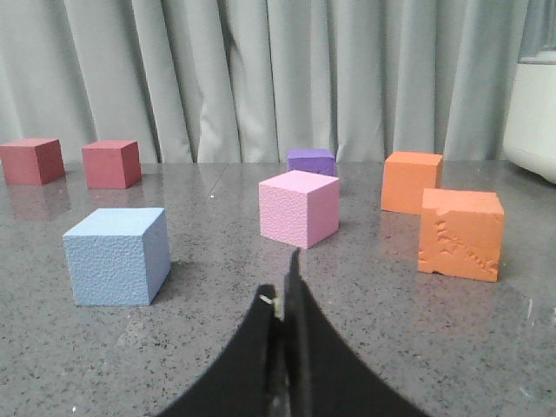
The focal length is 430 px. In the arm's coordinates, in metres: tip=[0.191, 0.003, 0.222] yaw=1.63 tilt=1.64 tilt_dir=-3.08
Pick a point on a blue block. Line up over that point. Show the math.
Blue block: pixel (116, 249)
Spot straight below the gripper: below the picture
Gap right in the picture ~ -0.128 m
Gap up in the picture ~ 0.193 m
Picture right, in the arm's axes = (cos(yaw), sin(yaw)) = (cos(1.63), sin(1.63)) = (-0.059, 0.998)
Picture up, in the arm's axes = (-sin(yaw), cos(yaw)) = (-0.998, -0.059)
Move = gap right * picture right + gap up * picture up = -0.128 * (-0.059, 0.998) + 0.193 * (-0.998, -0.059) = (-0.185, -0.139) m
New position = tip + move = (0.191, 0.003) + (-0.185, -0.139) = (0.006, -0.136) m
Distance to move = sqrt((-0.185)**2 + (-0.139)**2) = 0.231 m
Already lined up (within 0.02 m)? 0.231 >= 0.02, so no
